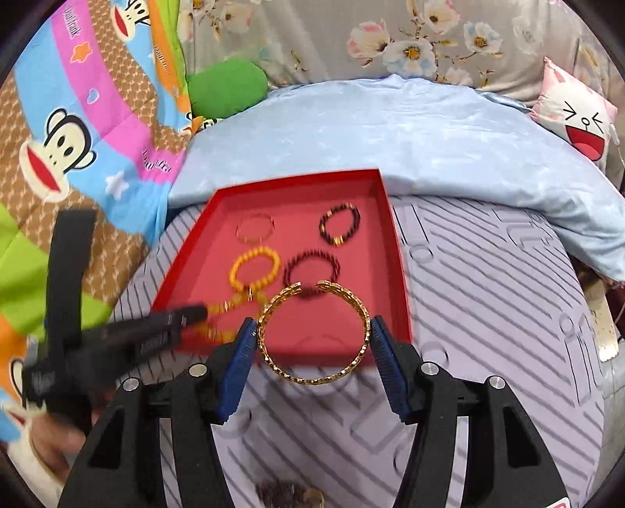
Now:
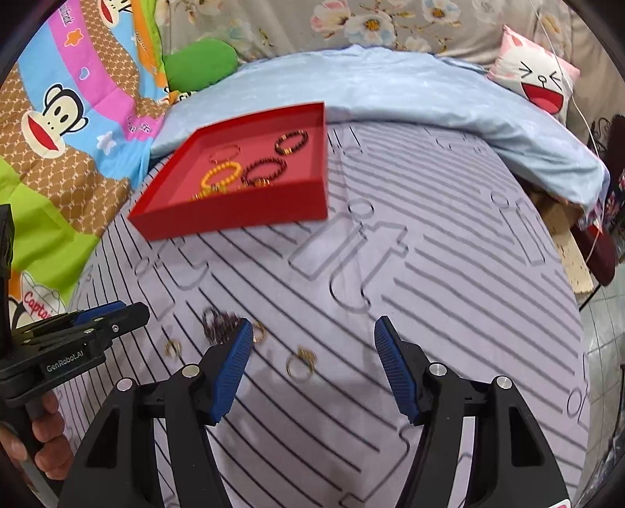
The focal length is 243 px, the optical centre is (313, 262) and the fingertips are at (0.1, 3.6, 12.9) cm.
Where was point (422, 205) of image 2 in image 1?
[498, 349]
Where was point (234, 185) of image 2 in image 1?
[273, 289]
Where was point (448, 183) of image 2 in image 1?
[523, 309]
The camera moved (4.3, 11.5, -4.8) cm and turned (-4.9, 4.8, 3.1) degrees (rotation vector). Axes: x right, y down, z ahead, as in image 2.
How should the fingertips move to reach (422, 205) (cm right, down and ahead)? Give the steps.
In image 1: (498, 349)
Lens distortion: too large to triangulate
Depth: about 23.0 cm
Right of the camera: about 11.4 cm
Down from the camera: about -6.0 cm
From the fingertips = (right, down, depth) - fingertips = (11.4, -6.0, 23.0) - (0.1, 3.6, 12.9) = (11.3, -9.6, 10.1) cm
Is that point where the fingertips would close? no
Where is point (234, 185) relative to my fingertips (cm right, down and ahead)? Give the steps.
In image 1: (273, 289)
Lens distortion: too large to triangulate
Depth: about 30.1 cm
Right of the camera: about -10.7 cm
Down from the camera: about -10.4 cm
From the fingertips = (right, down, depth) - fingertips = (-10.7, -10.4, 30.1) - (0.1, 3.6, 12.9) = (-10.8, -14.0, 17.2) cm
Is that point where the fingertips would close? no
